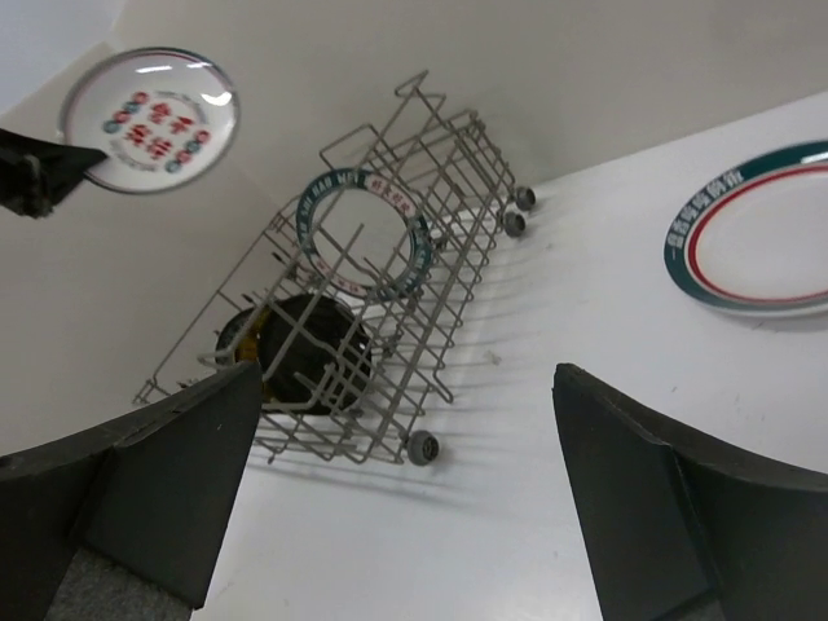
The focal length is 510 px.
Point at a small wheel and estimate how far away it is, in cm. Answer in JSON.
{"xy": [421, 446], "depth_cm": 49.7}
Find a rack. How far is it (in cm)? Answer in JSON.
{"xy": [406, 371], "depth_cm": 56.3}
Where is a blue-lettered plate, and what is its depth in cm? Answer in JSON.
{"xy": [745, 249], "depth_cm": 44.0}
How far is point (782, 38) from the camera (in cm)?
48.2
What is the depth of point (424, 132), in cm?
71.6
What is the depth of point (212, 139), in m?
0.589
